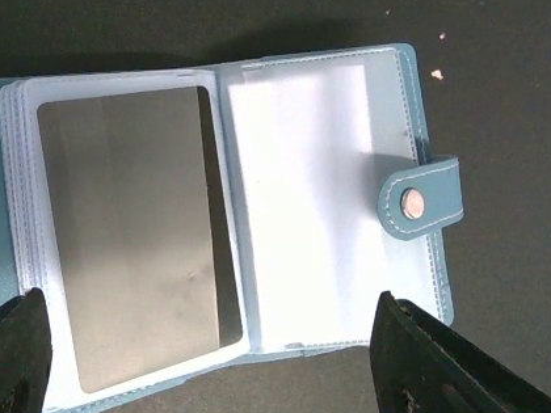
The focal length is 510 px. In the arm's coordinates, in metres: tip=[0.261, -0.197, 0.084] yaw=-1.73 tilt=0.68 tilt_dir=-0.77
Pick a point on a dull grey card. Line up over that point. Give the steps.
Dull grey card: at (135, 236)
Going straight down, the gripper lands at: (135, 272)
Offset right in the picture ≈ -0.001 m
Offset up in the picture ≈ 0.011 m
Picture right, in the arm's axes = (cos(yaw), sin(yaw)) = (cos(-1.73), sin(-1.73)) = (-0.159, -0.987)
Picture up, in the arm's axes = (-sin(yaw), cos(yaw)) = (0.987, -0.159)
Move = offset right * picture right + offset up * picture up = -0.001 * (-0.159, -0.987) + 0.011 * (0.987, -0.159) = (0.011, -0.001) m
New position = tip + move = (0.261, -0.197) + (0.011, -0.001) = (0.272, -0.198) m
Length of the move = sqrt(0.011^2 + (-0.001)^2) = 0.011 m
Lined up before moving (within 0.02 m)? 0.011 < 0.02, so yes
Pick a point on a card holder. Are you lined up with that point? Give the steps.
Card holder: at (326, 209)
Going straight down, the gripper lands at: (135, 272)
Offset right in the picture ≈ 0.062 m
Offset up in the picture ≈ 0.019 m
Picture right, in the arm's axes = (cos(yaw), sin(yaw)) = (cos(-1.73), sin(-1.73)) = (-0.159, -0.987)
Picture up, in the arm's axes = (-sin(yaw), cos(yaw)) = (0.987, -0.159)
Move = offset right * picture right + offset up * picture up = 0.062 * (-0.159, -0.987) + 0.019 * (0.987, -0.159) = (0.009, -0.064) m
New position = tip + move = (0.261, -0.197) + (0.009, -0.064) = (0.270, -0.261) m
Length of the move = sqrt(0.009^2 + (-0.064)^2) = 0.065 m
Lined up (within 0.02 m)? 0.065 >= 0.02, so no
